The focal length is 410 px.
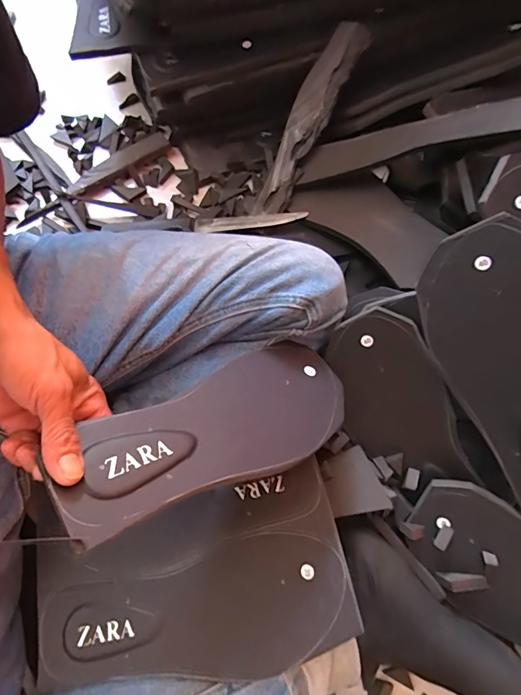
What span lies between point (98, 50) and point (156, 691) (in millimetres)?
656

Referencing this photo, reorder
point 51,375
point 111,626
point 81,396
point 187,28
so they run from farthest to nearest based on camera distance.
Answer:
point 187,28 → point 111,626 → point 81,396 → point 51,375

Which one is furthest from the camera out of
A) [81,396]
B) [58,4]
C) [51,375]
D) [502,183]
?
[58,4]

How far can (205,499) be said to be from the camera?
378 mm

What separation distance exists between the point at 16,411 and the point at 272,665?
278mm

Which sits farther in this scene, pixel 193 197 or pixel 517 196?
pixel 193 197

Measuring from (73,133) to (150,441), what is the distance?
0.51 m

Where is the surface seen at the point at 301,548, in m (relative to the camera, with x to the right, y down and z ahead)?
(0.032, 0.175, 0.365)

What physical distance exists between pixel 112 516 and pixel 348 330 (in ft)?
0.84

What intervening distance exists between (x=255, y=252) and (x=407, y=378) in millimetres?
182

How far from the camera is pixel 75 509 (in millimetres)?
236

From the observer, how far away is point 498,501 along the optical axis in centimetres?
38.2

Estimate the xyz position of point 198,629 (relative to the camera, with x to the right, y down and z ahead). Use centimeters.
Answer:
(-5.4, 23.1, 33.4)

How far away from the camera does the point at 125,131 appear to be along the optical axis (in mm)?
578

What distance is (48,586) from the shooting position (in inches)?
13.21

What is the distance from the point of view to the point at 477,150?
1.472 ft

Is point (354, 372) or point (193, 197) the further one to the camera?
point (193, 197)

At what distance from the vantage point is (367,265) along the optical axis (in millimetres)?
511

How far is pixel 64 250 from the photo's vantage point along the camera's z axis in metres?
0.38

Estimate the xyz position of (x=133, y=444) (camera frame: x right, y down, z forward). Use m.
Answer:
(-0.089, 0.066, 0.273)

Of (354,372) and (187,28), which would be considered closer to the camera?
(354,372)

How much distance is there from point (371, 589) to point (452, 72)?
0.57 meters

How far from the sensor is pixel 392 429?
0.41 metres
